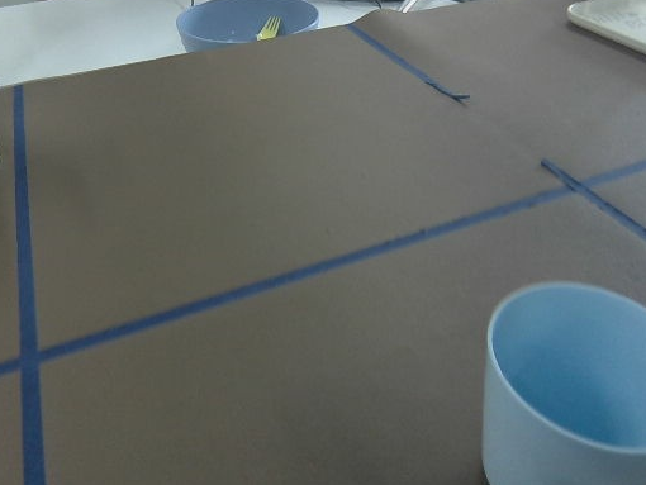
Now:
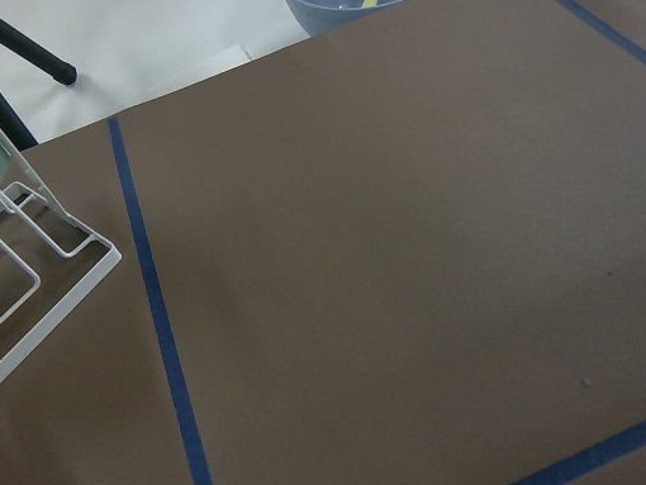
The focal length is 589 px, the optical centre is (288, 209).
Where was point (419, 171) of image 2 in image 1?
[248, 124]
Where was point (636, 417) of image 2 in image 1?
[358, 247]
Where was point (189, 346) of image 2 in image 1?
[40, 209]
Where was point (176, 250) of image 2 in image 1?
[47, 158]
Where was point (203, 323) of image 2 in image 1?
[55, 197]
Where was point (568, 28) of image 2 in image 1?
[375, 59]
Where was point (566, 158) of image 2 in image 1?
[353, 122]
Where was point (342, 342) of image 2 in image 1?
[161, 209]
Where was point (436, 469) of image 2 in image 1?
[209, 272]
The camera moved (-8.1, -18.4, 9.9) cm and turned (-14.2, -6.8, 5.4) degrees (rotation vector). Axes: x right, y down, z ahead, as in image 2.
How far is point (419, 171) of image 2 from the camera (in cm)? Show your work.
In image 1: (248, 124)
Lens distortion: small
With the camera's turn undone = (248, 124) rotated by (14.2, 6.8, -5.4) degrees = (302, -32)
Parallax in y = -32 - 171 = -203 px
Pixels from centre = -32 - 209 = -241 px
Depth = (focal length * move down - pixels from centre * move ahead) / parallax = (589 * (-18.4) - (-241) * 9.9) / (-203) = (-10837.6 - (-2385.9)) / (-203) = -8451.7 / (-203) = 41.6 cm
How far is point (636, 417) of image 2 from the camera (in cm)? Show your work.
In image 1: (358, 247)
Lens distortion: small
With the camera's turn undone = (358, 247) rotated by (14.2, 6.8, -5.4) degrees = (429, 88)
Parallax in y = 88 - 417 = -329 px
Pixels from centre = 88 - 209 = -121 px
Depth = (focal length * move down - pixels from centre * move ahead) / parallax = (589 * (-18.4) - (-121) * 9.9) / (-329) = (-10837.6 - (-1197.9)) / (-329) = -9639.7 / (-329) = 29.3 cm
